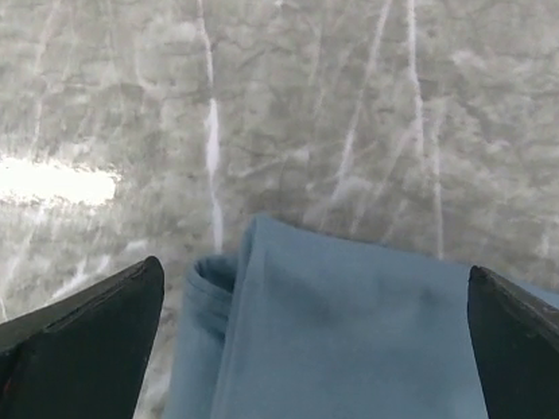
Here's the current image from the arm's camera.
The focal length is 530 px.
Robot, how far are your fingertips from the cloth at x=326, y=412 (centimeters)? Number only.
7.8
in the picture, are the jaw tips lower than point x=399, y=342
no
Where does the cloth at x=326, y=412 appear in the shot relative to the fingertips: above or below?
below
